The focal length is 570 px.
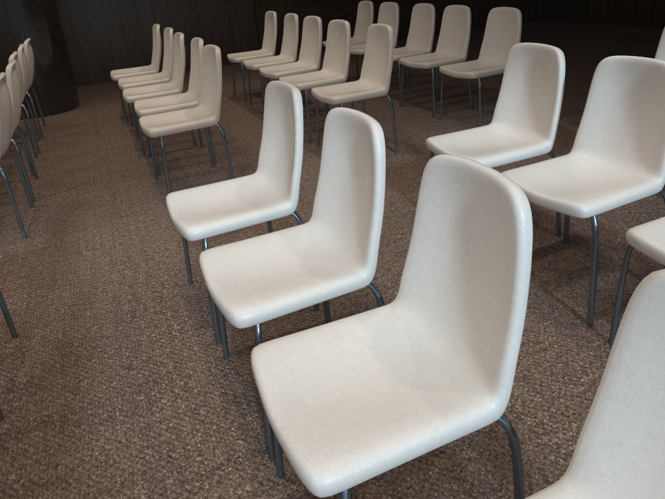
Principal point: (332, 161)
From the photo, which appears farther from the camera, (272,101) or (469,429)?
(272,101)

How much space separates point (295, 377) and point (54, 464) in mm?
940

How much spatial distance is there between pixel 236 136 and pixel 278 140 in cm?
252

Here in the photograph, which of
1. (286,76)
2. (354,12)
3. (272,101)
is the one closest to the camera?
(272,101)

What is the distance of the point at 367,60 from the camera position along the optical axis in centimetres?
431

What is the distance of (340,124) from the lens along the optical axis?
1.85 metres

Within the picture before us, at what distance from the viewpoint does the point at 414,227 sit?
145 centimetres

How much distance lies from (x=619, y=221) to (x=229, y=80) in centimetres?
555

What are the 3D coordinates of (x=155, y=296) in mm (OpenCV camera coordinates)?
(-789, 602, 2538)

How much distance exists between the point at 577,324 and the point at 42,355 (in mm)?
2039

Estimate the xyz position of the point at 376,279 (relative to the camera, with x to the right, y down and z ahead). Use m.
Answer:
(0.20, 0.52, 2.53)

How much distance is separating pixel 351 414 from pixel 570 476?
1.38 feet

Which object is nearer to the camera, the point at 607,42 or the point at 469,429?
the point at 469,429

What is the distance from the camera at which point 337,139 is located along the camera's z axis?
1887 mm

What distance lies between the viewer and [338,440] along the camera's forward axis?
3.59 ft

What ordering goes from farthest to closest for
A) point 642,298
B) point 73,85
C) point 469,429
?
1. point 73,85
2. point 469,429
3. point 642,298

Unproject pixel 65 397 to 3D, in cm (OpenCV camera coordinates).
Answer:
(-92, 81, 196)

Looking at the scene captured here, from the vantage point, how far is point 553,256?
8.50ft

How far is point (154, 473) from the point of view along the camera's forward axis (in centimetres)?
163

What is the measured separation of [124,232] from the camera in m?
3.21

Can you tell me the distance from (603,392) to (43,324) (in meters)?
2.24

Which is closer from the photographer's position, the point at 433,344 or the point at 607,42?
the point at 433,344

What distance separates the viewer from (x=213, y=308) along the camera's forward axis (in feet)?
6.99
